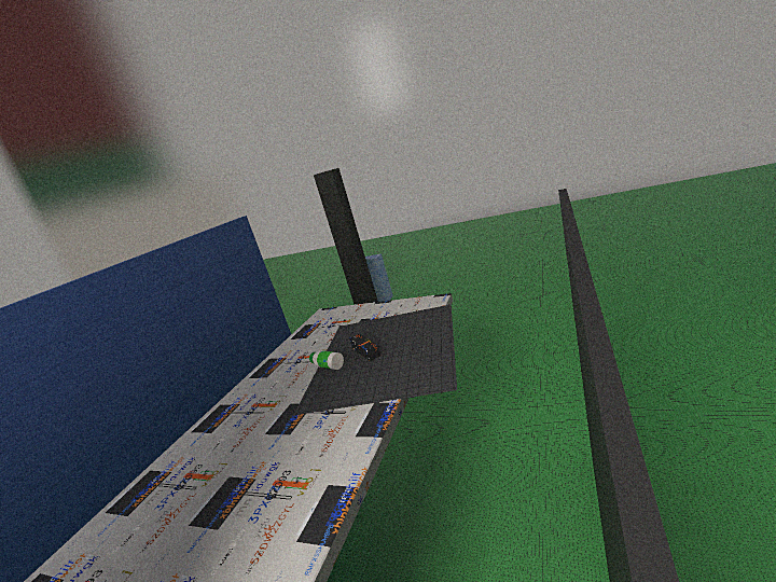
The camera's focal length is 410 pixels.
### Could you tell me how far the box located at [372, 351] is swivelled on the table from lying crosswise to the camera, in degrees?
Roughly 61 degrees

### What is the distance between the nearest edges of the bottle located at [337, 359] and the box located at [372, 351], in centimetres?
Roughly 4.8 cm

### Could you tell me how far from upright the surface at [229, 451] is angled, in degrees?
Roughly 90 degrees

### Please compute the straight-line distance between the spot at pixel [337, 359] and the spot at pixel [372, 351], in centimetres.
Roughly 8.9 cm

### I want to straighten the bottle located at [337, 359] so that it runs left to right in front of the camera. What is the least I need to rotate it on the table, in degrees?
Roughly 36 degrees

